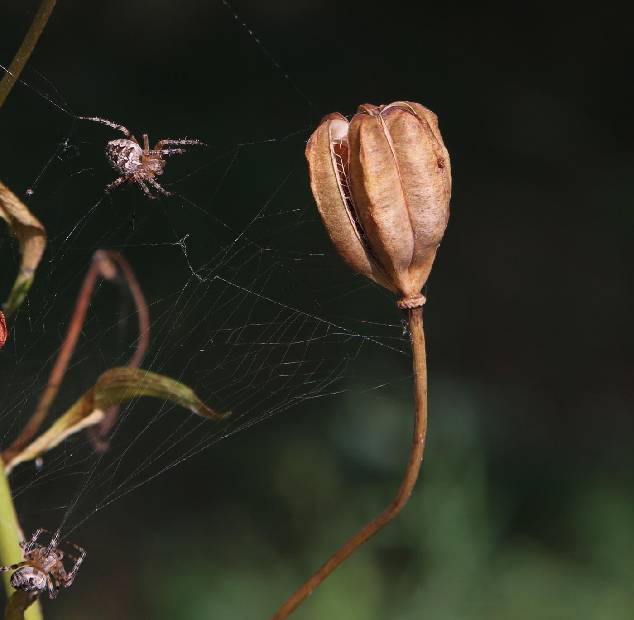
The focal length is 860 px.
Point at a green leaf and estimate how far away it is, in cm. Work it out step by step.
Location: (112, 395)
Opposite edges: (5, 467), (182, 383)
Apparent size = sqrt((182 - 5)^2 + (467 - 383)^2) = 196 px
Real size: about 2.6 cm
Depth = focal length * real size / apparent size = 860 * 2.6 / 196 = 11.4 cm
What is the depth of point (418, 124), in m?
0.097
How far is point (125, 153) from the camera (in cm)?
15.3
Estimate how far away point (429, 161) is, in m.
0.097
